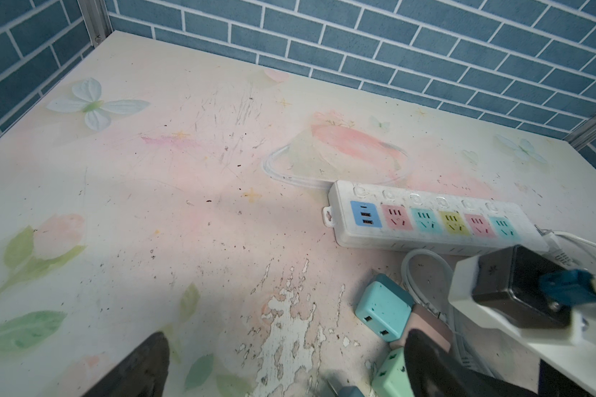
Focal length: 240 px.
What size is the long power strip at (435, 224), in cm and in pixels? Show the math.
Actual span ≈ 32.0 cm
Edges: (322, 210), (543, 239)
Span in the image = √((543 - 322)² + (239 - 210)²) = 223 px
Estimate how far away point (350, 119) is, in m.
0.47
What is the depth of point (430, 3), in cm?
46.7
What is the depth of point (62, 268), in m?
0.22
